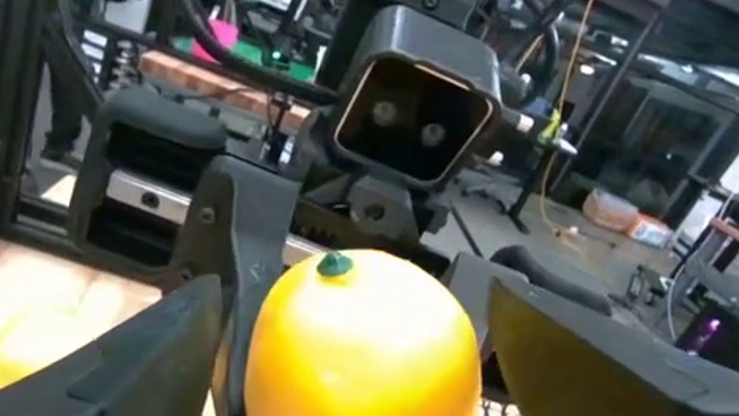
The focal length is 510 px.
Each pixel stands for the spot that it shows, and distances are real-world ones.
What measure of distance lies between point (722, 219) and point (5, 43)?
4072 mm

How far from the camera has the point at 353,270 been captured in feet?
0.339

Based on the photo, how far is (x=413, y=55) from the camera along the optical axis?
162mm

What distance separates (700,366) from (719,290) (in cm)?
369.3

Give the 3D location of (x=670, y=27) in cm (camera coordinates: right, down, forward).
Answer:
(254.9, -153.7, 465.2)

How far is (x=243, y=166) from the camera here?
0.491ft

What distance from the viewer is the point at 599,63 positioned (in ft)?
15.236

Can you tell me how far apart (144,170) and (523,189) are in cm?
467.2

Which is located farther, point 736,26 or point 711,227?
point 736,26

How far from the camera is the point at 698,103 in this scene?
483.1 cm

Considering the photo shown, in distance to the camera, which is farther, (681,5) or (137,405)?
(681,5)

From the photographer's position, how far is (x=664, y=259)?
476.0 cm

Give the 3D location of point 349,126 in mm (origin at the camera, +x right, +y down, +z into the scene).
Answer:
(-8, -28, 179)

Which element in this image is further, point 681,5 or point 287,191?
point 681,5

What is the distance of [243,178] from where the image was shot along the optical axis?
0.482ft

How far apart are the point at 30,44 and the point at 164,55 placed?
3.821 feet

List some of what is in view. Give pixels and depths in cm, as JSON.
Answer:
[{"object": "lemon", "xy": [363, 353], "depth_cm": 9.3}]

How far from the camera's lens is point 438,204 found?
192 millimetres
